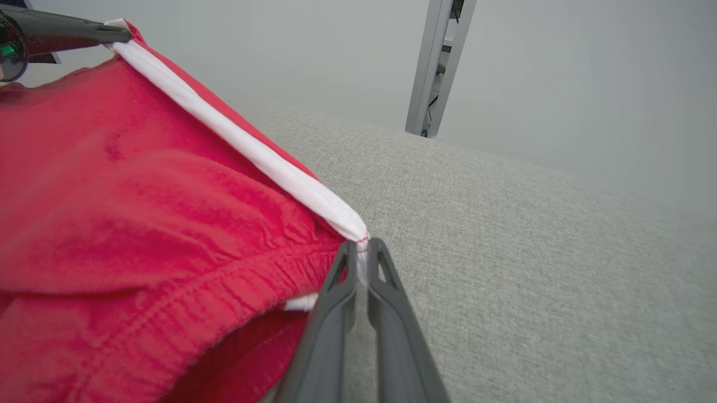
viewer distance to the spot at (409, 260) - 13.7 centimetres
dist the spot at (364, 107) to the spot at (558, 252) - 47.7 centimetres
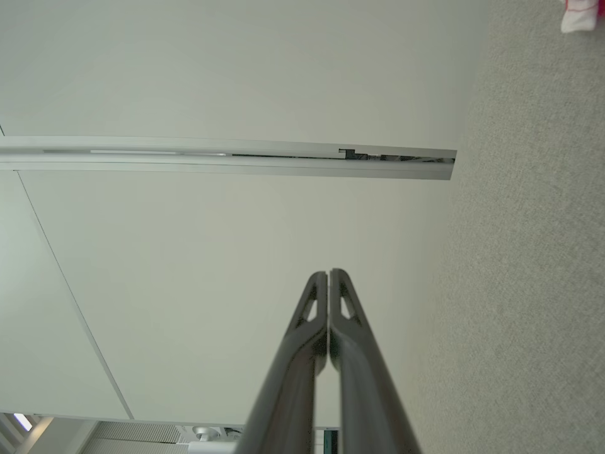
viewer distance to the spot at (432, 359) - 36.6 centimetres
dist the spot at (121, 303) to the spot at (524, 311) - 94.3 centimetres
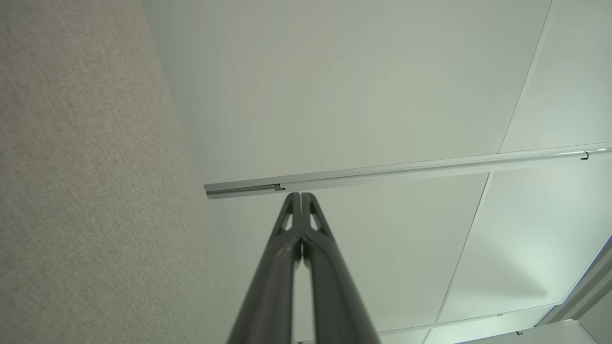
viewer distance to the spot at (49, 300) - 12.7 centimetres
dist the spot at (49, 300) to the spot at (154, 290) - 10.0 centimetres
